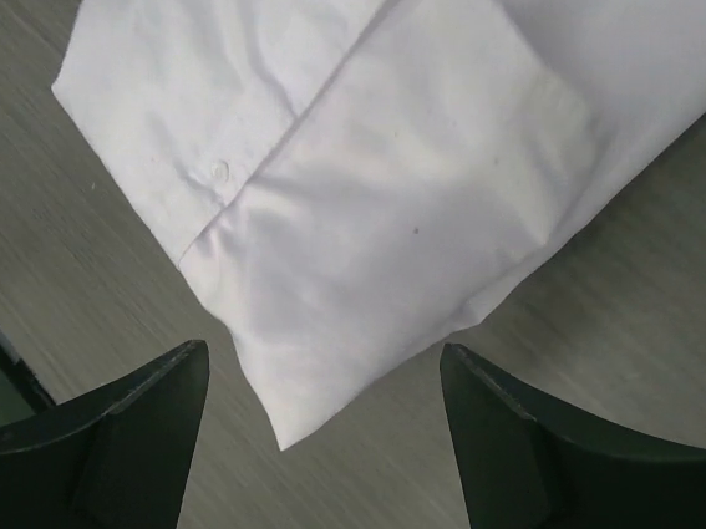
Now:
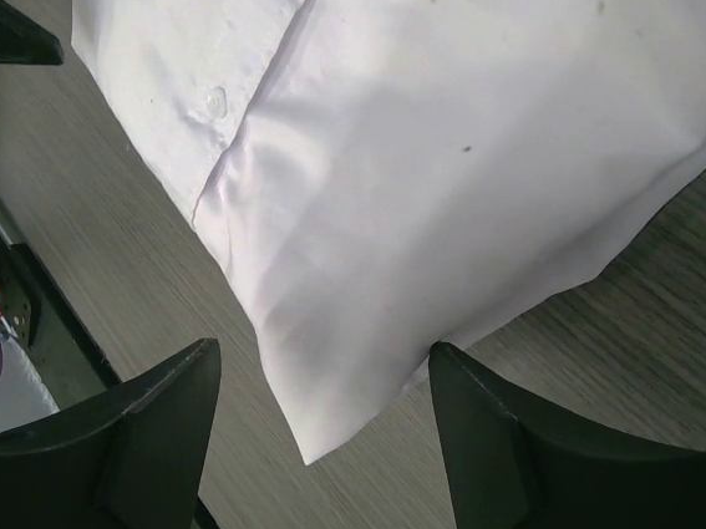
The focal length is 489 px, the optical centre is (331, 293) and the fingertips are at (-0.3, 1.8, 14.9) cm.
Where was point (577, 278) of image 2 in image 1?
[471, 320]
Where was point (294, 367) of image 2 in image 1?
[279, 372]
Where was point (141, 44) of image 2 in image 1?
[146, 114]
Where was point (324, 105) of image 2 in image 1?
[308, 186]
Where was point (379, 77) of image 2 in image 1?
[352, 174]
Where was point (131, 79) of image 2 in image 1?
[132, 139]
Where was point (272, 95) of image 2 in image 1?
[265, 173]
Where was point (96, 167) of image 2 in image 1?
[52, 198]
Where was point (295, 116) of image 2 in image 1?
[286, 191]
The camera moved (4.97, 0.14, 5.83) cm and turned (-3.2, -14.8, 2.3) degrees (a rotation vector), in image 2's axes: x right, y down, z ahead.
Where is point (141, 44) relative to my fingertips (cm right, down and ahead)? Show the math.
Match in image 1: (146, 114)
Lens distortion: small
With the camera's turn undone = (146, 114) rotated by (3.2, 14.8, -2.3) degrees = (271, 99)
Disparity in x = 271 - 141 = 130 px
Pixels from centre = 271 - 331 = -60 px
Depth = (focal length · move right - pixels from centre · move ahead) / disparity = (489 · 4.97 - (-60) · 5.83) / 130 = (2430.33 - (-349.8)) / 130 = 2780.13 / 130 = 21.4 cm
Right of the camera = (x - centre x) · depth / focal length = (141 - 331) · 21.4 / 489 = -8.3 cm
Down from the camera = (y - centre y) · depth / focal length = (44 - 293) · 21.4 / 489 = -10.9 cm
From the fingertips = (right, down, depth) - fingertips = (-8.3, -10.9, 21.4) - (-0.3, 1.8, 14.9) = (-8.0, -12.7, 6.5) cm
Between the fingers? no
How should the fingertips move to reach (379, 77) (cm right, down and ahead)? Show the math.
Match in image 1: (352, 174)
Lens distortion: small
With the camera's turn undone = (352, 174) rotated by (3.2, 14.8, -2.3) degrees = (479, 135)
Disparity in x = 479 - 379 = 100 px
Pixels from centre = 479 - 331 = 148 px
Depth = (focal length · move right - pixels from centre · move ahead) / disparity = (489 · 4.97 - 148 · 5.83) / 100 = (2430.33 - 862.84) / 100 = 1567.49 / 100 = 15.7 cm
Right of the camera = (x - centre x) · depth / focal length = (379 - 331) · 15.7 / 489 = 1.5 cm
Down from the camera = (y - centre y) · depth / focal length = (77 - 293) · 15.7 / 489 = -6.9 cm
From the fingertips = (right, down, depth) - fingertips = (1.5, -6.9, 15.7) - (-0.3, 1.8, 14.9) = (1.8, -8.7, 0.8) cm
Between the fingers? no
